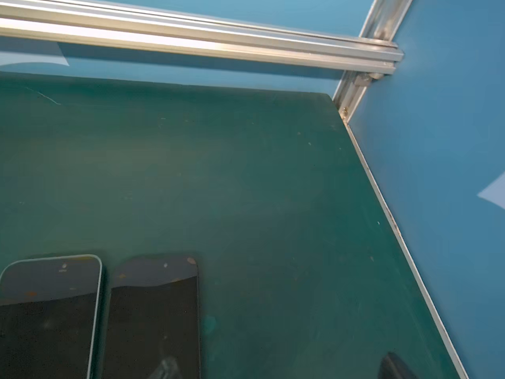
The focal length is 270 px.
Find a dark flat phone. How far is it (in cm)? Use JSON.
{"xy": [155, 320], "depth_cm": 22.1}
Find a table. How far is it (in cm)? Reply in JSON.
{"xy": [262, 184], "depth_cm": 32.4}
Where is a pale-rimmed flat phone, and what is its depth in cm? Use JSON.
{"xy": [31, 349], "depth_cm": 19.4}
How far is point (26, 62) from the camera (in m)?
0.335
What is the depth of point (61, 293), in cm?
21.5
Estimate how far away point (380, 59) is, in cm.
38.3
